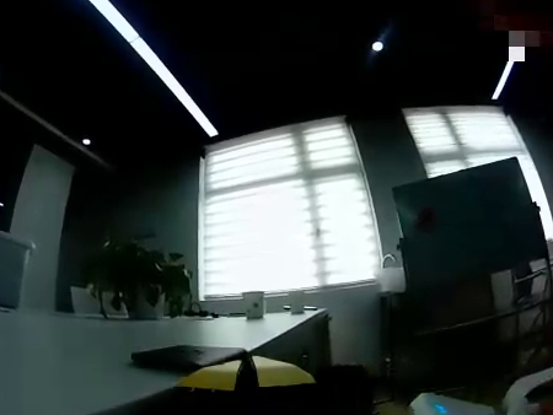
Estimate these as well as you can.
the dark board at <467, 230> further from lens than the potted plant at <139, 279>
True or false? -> true
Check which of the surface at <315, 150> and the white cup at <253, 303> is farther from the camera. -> the surface at <315, 150>
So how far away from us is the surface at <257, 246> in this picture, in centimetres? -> 244.8 centimetres
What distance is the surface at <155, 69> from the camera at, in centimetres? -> 172.5 centimetres
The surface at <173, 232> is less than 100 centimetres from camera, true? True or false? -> false
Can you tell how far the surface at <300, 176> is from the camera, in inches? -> 102.3 inches
